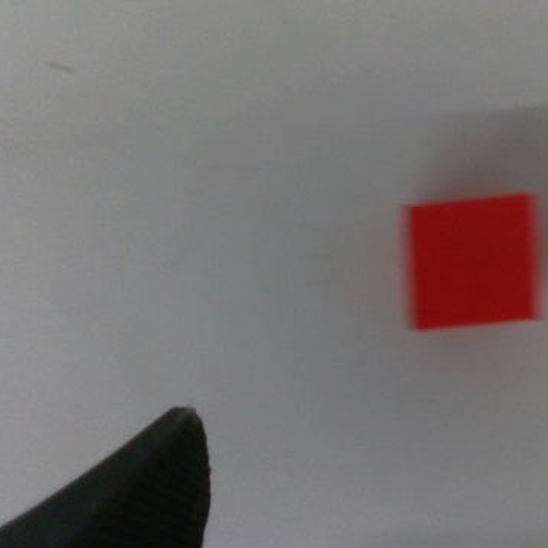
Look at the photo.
Measured left/right from the fingertips, the red cube at x=471, y=259 sits 28mm to the right.
The forward distance from the fingertips along the gripper's axis to the red cube at x=471, y=259 is 138mm.
